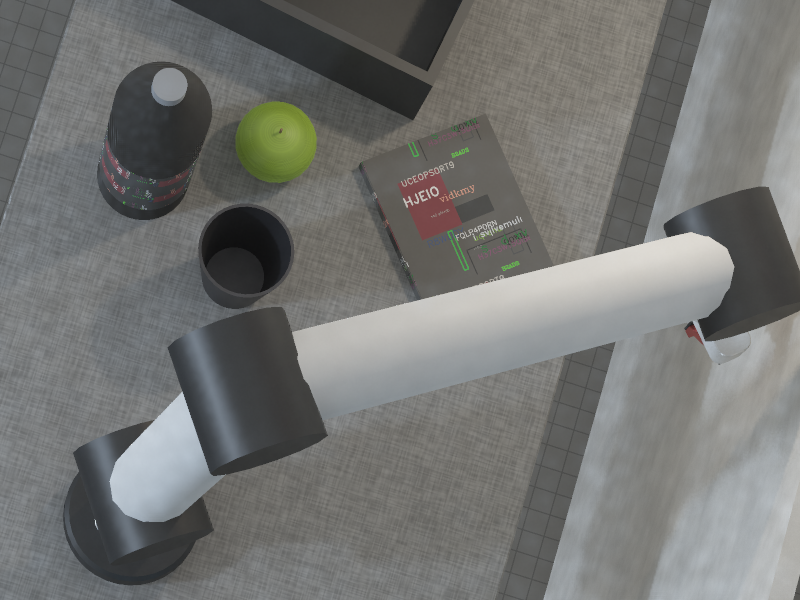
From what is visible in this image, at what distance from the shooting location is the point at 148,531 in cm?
288.0

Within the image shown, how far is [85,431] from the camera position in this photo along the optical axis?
3.095 m

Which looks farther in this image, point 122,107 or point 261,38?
point 261,38

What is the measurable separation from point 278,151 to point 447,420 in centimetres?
30.2

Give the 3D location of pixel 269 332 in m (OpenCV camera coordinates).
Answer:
(-0.100, 0.025, 2.549)

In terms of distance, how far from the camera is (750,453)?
116.68 inches

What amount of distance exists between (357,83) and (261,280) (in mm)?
213

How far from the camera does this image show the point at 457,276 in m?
3.163

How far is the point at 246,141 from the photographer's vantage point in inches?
122.78

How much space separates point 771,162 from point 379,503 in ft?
1.802

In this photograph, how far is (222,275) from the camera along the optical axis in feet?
10.311

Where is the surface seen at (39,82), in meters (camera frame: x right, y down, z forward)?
(-0.428, -0.258, 3.930)

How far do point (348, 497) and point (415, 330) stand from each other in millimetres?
529

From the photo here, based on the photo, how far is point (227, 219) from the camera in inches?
120.93

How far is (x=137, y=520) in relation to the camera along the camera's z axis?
2.884 metres

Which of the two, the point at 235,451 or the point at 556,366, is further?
the point at 556,366

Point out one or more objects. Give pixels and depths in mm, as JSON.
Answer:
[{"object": "book", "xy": [454, 210], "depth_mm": 3177}]

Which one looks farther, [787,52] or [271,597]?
[787,52]
